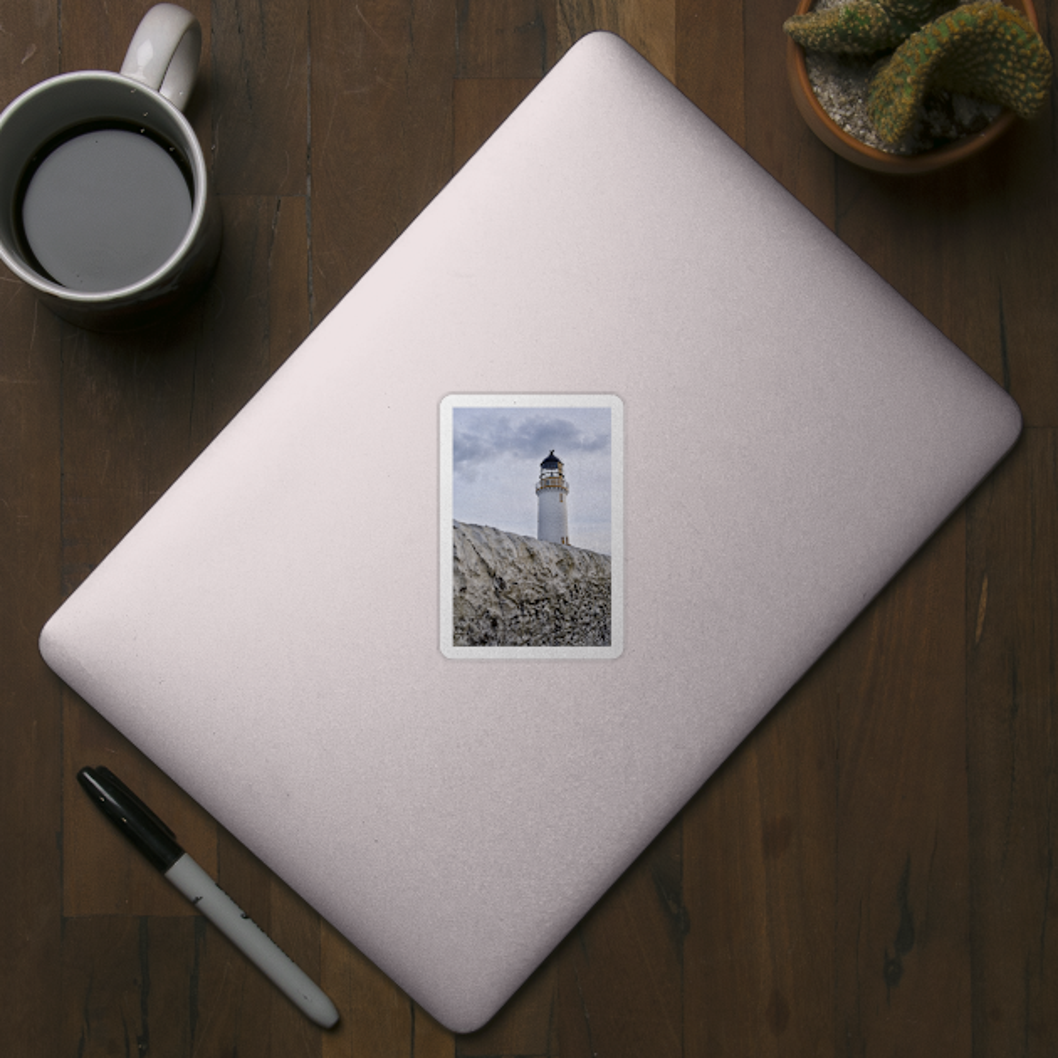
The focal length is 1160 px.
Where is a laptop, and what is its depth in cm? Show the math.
Location: (531, 531)
Edges: (249, 847), (813, 222)
Apparent size = √((813 − 249)² + (847 − 222)²) = 842 px
Real size ≈ 30.5 cm
Distance from the camera = focal length × real size / apparent size = 1160 × 30.5 / 842 = 42.0 cm
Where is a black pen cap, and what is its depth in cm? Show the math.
Location: (131, 817)
Edges: (83, 768), (175, 862)
Apparent size = √((175 − 83)² + (862 − 768)²) = 132 px
Real size ≈ 5.0 cm
Distance from the camera = focal length × real size / apparent size = 1160 × 5.0 / 132 = 43.9 cm
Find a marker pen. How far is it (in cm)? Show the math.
Location: (202, 889)
Edges: (84, 768), (333, 1023)
Apparent size = √((333 − 84)² + (1023 − 768)²) = 356 px
Real size ≈ 13.5 cm
Distance from the camera = focal length × real size / apparent size = 1160 × 13.5 / 356 = 44.0 cm
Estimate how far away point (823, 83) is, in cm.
43.2
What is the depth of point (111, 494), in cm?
45.4
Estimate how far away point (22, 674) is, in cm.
45.3
